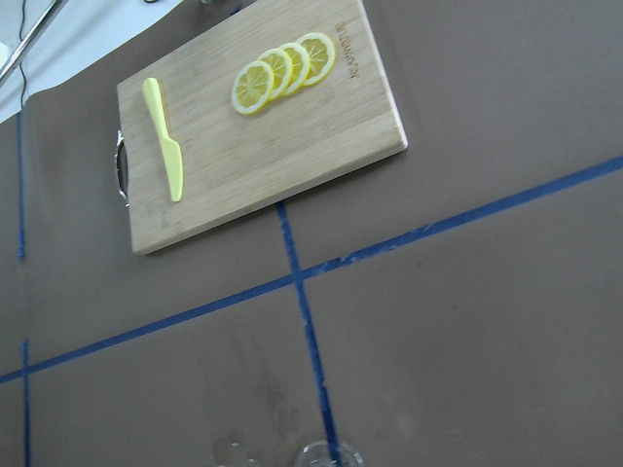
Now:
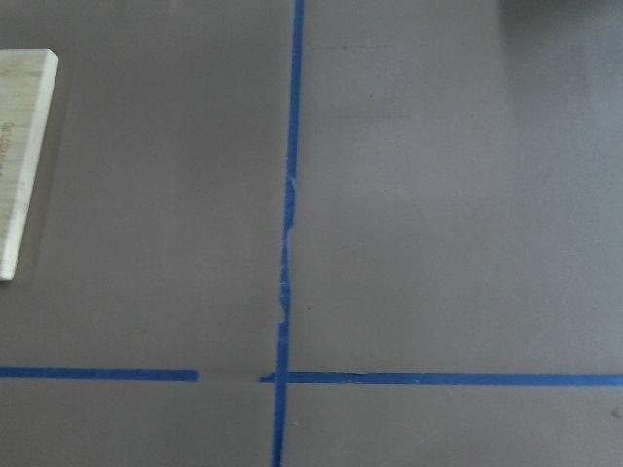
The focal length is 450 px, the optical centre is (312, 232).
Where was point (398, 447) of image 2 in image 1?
out of view
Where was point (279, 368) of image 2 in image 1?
out of view
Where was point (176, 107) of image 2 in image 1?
out of view
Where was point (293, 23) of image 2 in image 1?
out of view
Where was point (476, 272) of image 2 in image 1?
out of view
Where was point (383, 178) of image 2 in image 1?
out of view
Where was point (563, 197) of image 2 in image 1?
out of view
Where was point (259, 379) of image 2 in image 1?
out of view
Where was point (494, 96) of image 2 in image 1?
out of view
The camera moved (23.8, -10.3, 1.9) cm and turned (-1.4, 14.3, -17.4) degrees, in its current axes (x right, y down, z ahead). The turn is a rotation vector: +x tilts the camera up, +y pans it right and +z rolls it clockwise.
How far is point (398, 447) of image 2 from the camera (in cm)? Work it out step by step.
Same point in image 1: out of view, so can't triangulate
Depth ≈ 36.3 cm
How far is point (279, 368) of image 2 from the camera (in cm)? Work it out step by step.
Same point in image 1: out of view, so can't triangulate
Depth ≈ 38.4 cm
